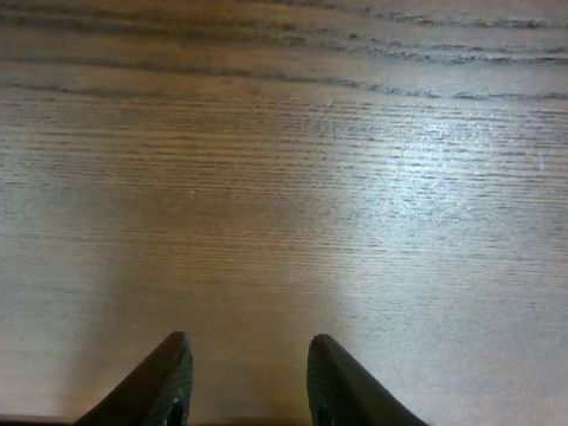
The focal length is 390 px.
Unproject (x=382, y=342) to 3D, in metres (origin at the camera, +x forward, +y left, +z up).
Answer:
(0.224, -0.055, -0.074)

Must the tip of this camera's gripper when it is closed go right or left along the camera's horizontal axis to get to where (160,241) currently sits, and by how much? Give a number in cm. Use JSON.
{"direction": "left", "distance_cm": 4.4}

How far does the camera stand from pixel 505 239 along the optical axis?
16.6 cm

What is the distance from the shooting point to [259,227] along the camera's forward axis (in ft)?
0.510

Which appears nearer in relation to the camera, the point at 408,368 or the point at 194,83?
the point at 194,83

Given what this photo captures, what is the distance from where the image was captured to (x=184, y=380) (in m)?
0.087

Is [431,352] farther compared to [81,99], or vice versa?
[431,352]

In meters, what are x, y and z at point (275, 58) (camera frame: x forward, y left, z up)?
(0.109, 0.003, 0.044)

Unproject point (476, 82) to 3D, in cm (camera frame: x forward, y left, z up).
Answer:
(11.7, -5.6, 3.8)

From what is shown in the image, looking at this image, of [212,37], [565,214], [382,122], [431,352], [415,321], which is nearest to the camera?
[212,37]

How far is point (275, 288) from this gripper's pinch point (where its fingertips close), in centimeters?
9.0

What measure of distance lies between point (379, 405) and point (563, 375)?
0.265m

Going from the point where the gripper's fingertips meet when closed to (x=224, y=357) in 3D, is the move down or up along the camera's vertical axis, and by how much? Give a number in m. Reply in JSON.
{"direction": "down", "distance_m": 0.055}

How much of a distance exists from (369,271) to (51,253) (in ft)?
0.471

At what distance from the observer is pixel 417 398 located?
11.08 inches

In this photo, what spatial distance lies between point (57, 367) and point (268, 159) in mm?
219

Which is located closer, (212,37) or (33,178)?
(212,37)

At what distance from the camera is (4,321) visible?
0.659 feet

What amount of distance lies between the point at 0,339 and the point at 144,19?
8.57 inches

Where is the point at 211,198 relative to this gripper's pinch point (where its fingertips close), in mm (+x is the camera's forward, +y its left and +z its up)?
(49, 19, 40)

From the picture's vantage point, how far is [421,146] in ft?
0.432

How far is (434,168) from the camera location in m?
0.138

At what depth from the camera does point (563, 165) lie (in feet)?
0.459

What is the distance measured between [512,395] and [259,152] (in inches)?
10.59

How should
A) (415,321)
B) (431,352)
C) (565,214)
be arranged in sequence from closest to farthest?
1. (565,214)
2. (415,321)
3. (431,352)

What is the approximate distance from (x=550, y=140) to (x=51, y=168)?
0.560 ft

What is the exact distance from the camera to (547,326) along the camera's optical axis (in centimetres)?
21.6
